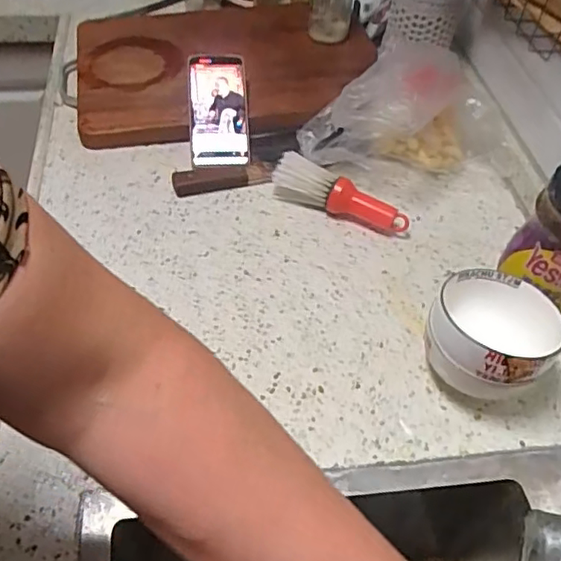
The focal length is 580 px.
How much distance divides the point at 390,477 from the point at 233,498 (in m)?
0.27

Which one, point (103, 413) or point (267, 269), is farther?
point (267, 269)

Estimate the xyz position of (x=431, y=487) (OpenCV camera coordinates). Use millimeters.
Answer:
(127, 174, 499)

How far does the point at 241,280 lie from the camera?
623mm

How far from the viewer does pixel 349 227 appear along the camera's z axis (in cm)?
68.0

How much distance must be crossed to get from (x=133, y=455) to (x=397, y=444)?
31.6cm

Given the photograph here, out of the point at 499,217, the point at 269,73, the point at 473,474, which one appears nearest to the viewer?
the point at 473,474

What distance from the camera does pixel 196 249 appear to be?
2.132ft

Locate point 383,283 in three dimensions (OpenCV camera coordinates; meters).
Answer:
(0.110, 0.003, 0.634)

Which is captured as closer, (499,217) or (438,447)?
(438,447)

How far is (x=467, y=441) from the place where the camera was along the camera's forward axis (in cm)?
52.7

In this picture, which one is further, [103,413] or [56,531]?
[56,531]

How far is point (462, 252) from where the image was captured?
67.2cm

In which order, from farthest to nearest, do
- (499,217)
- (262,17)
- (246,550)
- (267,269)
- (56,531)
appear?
(262,17) > (499,217) > (267,269) > (56,531) > (246,550)

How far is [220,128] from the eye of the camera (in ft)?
2.42

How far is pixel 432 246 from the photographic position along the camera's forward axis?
0.67m

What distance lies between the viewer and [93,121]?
0.75 m

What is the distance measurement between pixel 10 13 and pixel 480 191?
83.9 centimetres

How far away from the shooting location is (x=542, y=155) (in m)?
0.72

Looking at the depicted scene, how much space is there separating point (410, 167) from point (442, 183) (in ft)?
0.14

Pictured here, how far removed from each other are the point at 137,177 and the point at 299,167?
0.675 ft

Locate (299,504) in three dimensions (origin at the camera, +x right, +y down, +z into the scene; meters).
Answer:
(0.008, 0.100, 0.263)

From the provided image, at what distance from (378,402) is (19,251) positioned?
39.8 cm
